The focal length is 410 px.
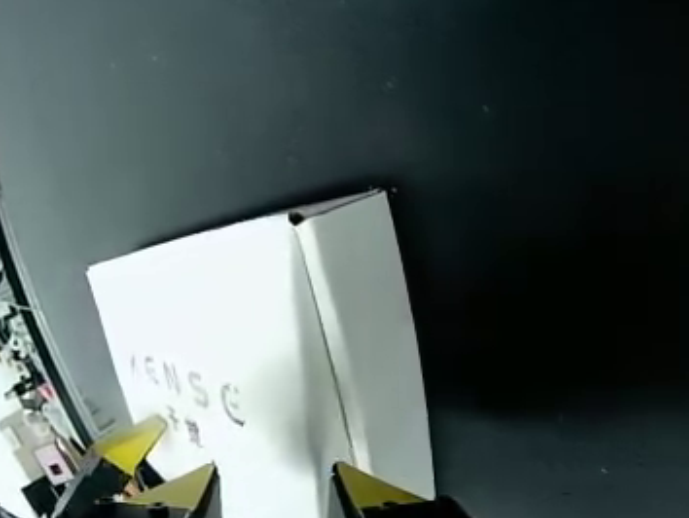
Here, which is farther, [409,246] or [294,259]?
[409,246]

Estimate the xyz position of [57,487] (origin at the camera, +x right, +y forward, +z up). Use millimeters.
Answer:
(-2217, 2249, -1739)

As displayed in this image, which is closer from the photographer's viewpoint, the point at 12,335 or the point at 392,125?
the point at 392,125

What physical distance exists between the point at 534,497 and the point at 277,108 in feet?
0.567

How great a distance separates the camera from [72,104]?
0.819 ft

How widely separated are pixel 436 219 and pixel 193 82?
4.86 inches

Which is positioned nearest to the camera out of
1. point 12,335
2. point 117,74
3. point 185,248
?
point 185,248

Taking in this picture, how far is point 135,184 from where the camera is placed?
0.734ft

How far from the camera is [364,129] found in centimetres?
12.7

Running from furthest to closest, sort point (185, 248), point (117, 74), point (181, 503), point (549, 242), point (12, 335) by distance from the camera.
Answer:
point (12, 335), point (117, 74), point (185, 248), point (549, 242), point (181, 503)

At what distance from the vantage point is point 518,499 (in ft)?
0.416

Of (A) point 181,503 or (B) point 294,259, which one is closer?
(A) point 181,503

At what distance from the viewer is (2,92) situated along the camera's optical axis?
0.392 metres

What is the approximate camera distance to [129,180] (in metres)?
0.228

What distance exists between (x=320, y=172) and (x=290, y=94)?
31 mm

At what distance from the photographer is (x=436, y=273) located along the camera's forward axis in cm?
12.8

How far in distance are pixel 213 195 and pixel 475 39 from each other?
5.23 inches

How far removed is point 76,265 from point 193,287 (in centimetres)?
30.6

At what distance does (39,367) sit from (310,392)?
1510mm

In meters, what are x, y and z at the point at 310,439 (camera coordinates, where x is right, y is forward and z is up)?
(-0.009, 0.110, -0.052)

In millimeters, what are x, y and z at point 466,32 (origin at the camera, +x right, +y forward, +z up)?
(35, 98, 63)

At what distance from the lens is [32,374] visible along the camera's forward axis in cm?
117.1

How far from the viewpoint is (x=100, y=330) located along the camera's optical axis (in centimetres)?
36.3
